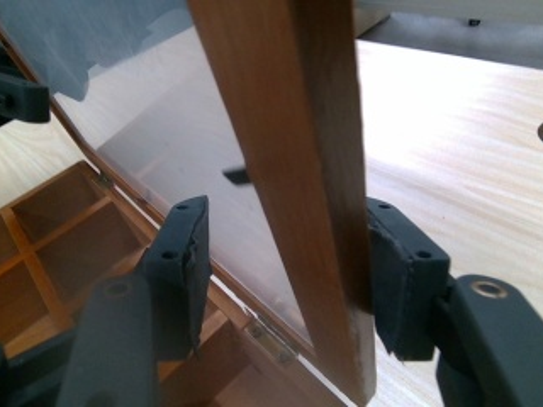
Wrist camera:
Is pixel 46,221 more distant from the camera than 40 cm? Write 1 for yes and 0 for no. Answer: 0
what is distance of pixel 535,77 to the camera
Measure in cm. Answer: ~34.7 cm
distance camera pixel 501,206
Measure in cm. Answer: ~25.0 cm
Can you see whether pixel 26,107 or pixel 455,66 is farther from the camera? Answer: Pixel 455,66
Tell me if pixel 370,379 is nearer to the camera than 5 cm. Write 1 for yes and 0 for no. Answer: 0
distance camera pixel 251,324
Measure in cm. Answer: ~16.3 cm
